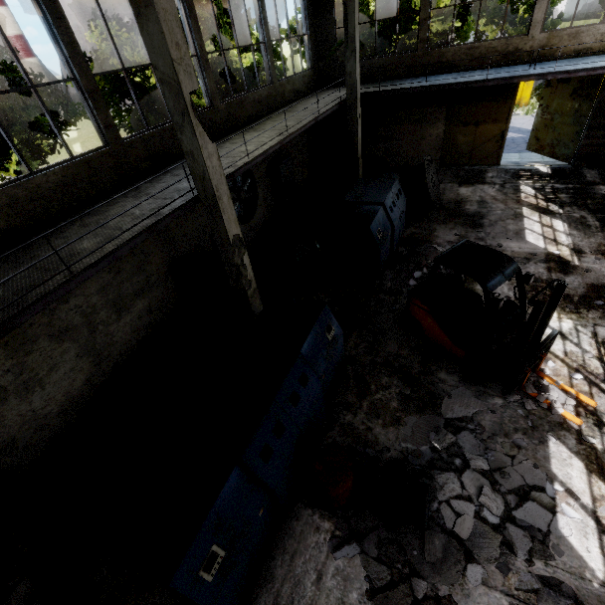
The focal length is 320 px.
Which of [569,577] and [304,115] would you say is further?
[304,115]

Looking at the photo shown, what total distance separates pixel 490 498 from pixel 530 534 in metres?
0.67

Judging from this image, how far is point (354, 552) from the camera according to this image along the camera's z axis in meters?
4.96

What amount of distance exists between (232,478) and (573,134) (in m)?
19.1

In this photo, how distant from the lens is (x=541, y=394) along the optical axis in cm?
657

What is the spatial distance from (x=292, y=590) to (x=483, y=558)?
2.88 metres

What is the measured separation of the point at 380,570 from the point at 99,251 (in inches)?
264

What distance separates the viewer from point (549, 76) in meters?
11.4

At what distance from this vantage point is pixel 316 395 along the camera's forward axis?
604 cm

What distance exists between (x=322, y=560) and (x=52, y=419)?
6565 mm

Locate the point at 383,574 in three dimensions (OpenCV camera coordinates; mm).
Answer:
(1203, 4070, 4720)

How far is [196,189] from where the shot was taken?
6.66 metres

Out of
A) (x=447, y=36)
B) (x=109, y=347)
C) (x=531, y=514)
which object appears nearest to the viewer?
(x=531, y=514)

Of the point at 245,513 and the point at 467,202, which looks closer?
the point at 245,513

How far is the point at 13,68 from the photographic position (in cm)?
1631

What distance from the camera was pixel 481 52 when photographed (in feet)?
44.2

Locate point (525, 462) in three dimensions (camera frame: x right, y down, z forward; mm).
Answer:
(3929, 2818, 5644)

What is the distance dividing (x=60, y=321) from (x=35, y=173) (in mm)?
3065

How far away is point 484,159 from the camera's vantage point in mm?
16055

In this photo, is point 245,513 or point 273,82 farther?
point 273,82

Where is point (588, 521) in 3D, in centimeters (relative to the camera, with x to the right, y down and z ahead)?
(437, 336, 490)

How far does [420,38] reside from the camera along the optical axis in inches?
549

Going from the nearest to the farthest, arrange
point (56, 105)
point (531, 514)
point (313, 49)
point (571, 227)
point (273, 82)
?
point (531, 514) < point (571, 227) < point (273, 82) < point (313, 49) < point (56, 105)
